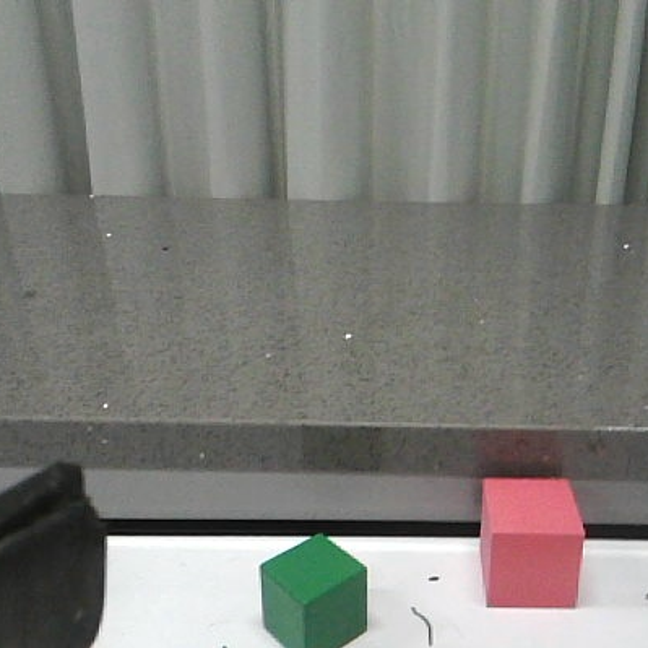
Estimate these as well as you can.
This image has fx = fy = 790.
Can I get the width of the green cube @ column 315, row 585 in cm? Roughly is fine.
Maybe 7 cm.
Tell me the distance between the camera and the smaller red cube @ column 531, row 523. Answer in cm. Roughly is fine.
Approximately 51 cm.
